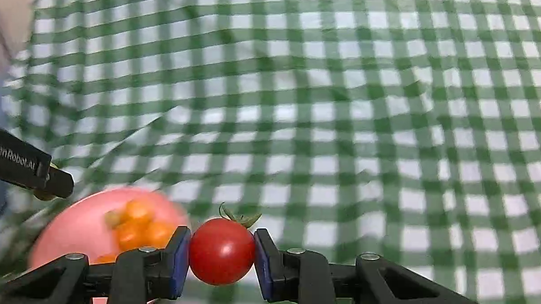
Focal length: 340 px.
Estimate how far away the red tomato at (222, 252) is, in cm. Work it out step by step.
True span ~ 2.7 cm
Endpoints: (222, 218), (222, 285)
Span in pixels = 285 - 218 = 67 px
Depth = focal length * true span / span in pixels = 340 * 2.7 / 67 = 13.7 cm
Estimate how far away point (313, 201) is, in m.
0.391
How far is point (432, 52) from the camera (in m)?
0.466
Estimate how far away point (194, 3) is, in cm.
57.4
